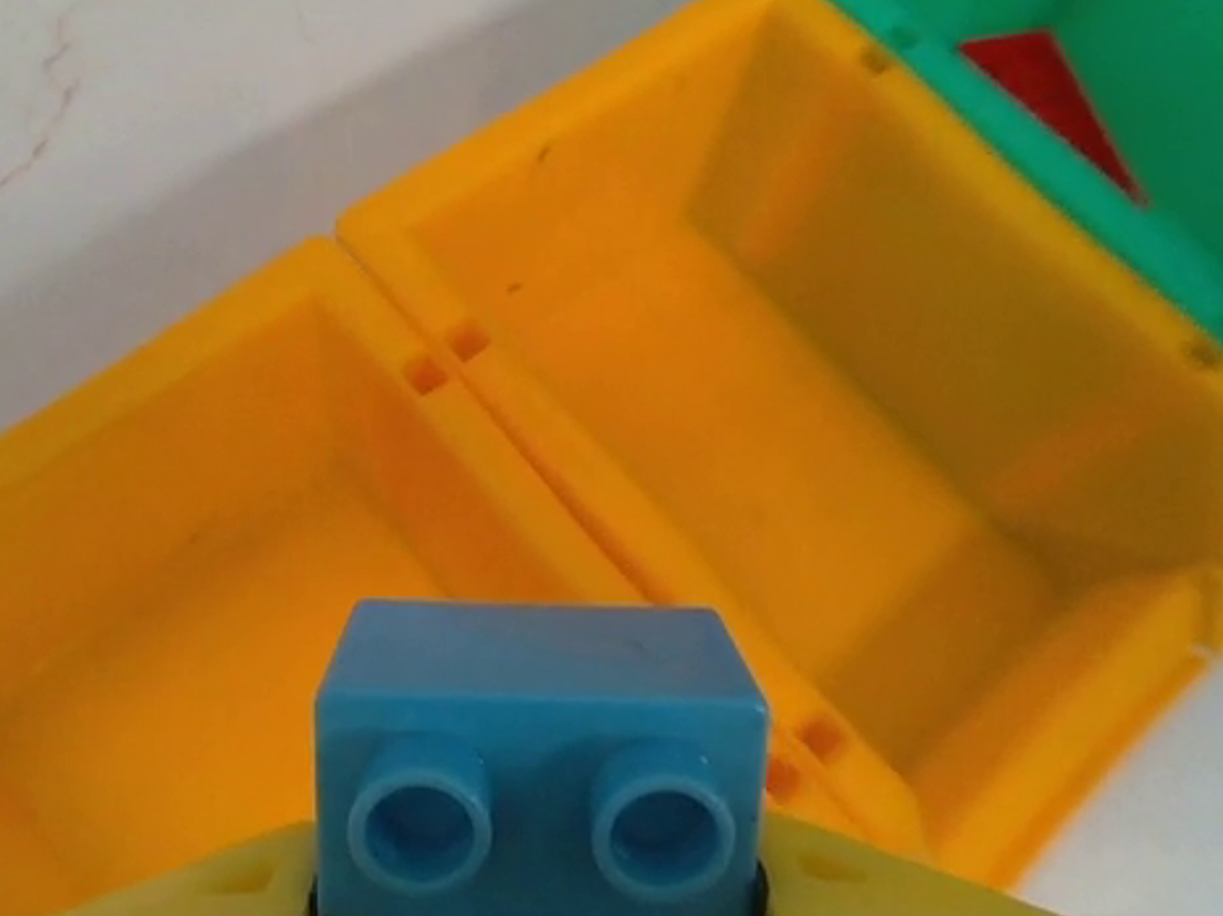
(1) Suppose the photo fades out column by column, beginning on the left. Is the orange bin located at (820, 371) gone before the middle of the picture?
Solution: No
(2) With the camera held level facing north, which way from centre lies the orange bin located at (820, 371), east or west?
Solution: East
